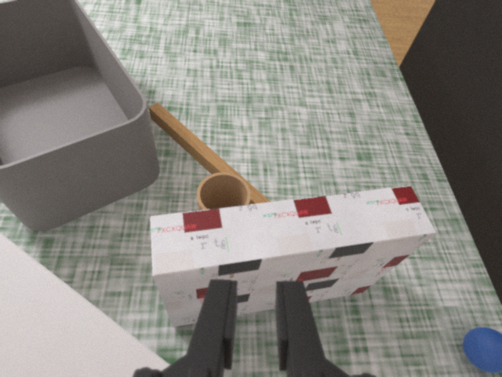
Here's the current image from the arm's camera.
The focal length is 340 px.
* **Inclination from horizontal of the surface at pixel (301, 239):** 0 degrees
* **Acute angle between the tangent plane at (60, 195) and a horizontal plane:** 90 degrees
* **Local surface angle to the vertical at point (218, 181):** 4 degrees
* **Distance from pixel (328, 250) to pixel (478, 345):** 8.2 inches
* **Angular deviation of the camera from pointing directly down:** 34 degrees
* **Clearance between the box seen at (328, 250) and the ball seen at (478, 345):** 3.9 inches
